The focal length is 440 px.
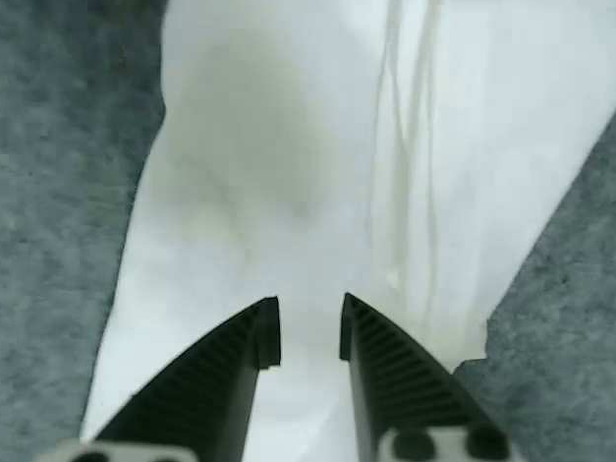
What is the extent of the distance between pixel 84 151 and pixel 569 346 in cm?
20.6

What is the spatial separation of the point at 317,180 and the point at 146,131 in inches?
2.54

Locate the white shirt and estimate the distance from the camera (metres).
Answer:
(287,173), 0.164 metres

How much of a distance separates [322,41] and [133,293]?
123 millimetres

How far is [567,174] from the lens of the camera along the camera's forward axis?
0.161 m

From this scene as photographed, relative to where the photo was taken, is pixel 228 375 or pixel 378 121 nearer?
pixel 228 375

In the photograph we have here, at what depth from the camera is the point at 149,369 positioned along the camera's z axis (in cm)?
19.5

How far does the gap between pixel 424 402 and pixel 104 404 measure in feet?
0.558

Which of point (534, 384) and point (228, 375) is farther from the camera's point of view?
point (534, 384)

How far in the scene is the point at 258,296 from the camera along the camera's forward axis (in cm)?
18.2

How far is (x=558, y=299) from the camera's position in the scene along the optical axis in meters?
0.177

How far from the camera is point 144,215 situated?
0.564ft

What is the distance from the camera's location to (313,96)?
0.155m

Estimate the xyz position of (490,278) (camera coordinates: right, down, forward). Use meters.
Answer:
(0.072, 0.019, 0.175)

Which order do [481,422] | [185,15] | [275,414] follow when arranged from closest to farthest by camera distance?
[481,422] → [185,15] → [275,414]

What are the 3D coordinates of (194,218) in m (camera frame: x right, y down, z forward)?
(-0.044, -0.005, 0.171)

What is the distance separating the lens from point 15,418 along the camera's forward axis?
0.209 metres

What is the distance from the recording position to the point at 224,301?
183mm
